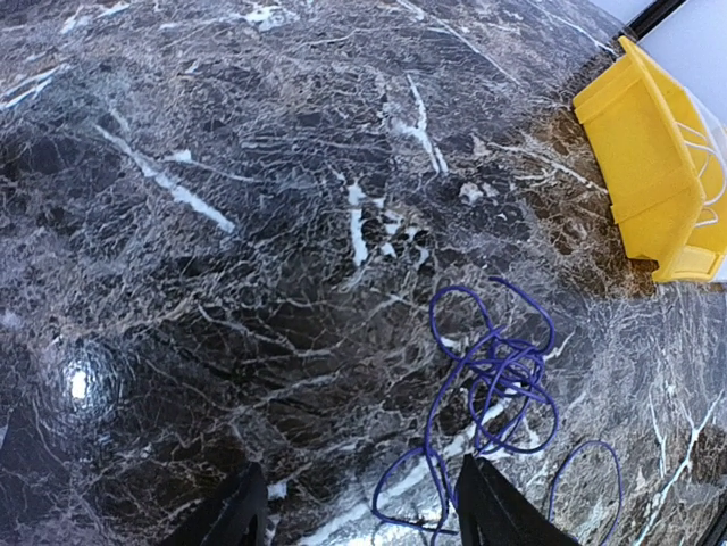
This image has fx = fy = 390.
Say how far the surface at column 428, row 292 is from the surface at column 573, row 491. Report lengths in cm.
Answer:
~14cm
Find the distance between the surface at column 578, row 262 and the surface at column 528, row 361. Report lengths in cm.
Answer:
approx 8cm
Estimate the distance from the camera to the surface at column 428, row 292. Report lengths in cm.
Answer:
17cm, roughly.
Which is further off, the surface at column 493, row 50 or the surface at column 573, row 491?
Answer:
The surface at column 493, row 50 lies farther out.
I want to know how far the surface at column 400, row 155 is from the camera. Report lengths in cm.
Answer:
Somewhere near 19cm.
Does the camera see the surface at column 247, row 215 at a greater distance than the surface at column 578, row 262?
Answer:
No
